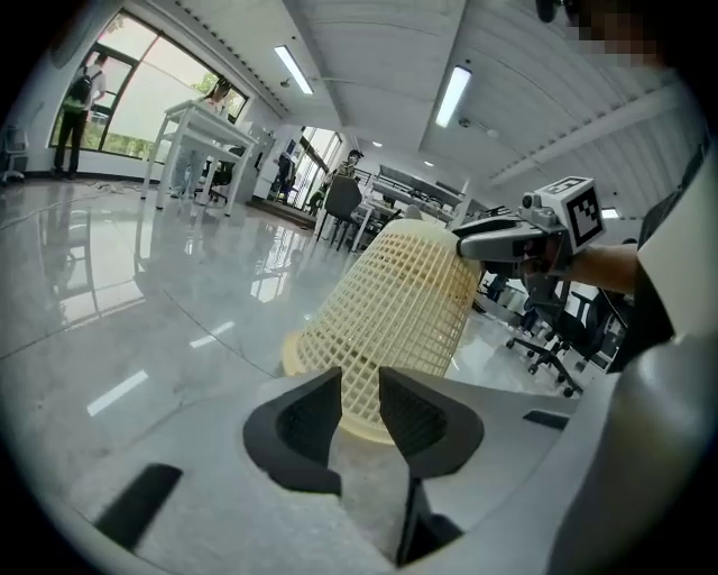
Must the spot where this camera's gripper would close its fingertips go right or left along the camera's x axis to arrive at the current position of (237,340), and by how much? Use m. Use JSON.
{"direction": "left", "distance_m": 0.241}

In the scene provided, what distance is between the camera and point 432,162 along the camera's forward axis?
329.9cm

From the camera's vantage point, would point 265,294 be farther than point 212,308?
Yes

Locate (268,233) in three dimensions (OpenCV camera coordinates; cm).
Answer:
(-81.9, -47.7, 139.7)

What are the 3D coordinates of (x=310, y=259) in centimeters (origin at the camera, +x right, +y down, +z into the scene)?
(-32.7, -17.1, 110.0)

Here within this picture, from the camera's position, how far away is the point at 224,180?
207.3 cm

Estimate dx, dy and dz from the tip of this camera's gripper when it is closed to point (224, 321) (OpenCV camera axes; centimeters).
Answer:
(-29.3, 2.3, 19.2)

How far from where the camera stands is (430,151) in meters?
3.19

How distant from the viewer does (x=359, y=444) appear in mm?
199

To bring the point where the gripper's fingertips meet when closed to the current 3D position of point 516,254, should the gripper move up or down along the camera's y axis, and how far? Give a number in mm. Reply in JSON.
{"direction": "up", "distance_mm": 87}

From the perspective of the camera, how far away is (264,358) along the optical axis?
0.891 feet

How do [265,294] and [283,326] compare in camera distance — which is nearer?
[283,326]

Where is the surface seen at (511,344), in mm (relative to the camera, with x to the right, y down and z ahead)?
(1246, 482, 1080)

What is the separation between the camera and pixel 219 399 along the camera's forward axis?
0.541 feet

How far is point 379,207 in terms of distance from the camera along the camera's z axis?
3206 millimetres

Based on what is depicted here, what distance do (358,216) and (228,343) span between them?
3.15m

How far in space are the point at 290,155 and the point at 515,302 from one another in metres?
8.56

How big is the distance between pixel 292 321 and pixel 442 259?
378 mm

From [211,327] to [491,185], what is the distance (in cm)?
499.3

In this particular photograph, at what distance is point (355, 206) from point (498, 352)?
1860 millimetres

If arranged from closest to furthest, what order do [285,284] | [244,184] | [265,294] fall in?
[265,294], [285,284], [244,184]

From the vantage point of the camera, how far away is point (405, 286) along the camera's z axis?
0.18 metres

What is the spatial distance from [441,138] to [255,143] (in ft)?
11.30

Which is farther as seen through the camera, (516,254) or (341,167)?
(341,167)

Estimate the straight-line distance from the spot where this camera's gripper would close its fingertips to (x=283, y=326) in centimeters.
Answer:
33.7

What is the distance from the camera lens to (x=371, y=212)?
2.73 m

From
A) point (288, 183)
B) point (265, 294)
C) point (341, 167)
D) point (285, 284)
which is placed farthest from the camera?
point (288, 183)
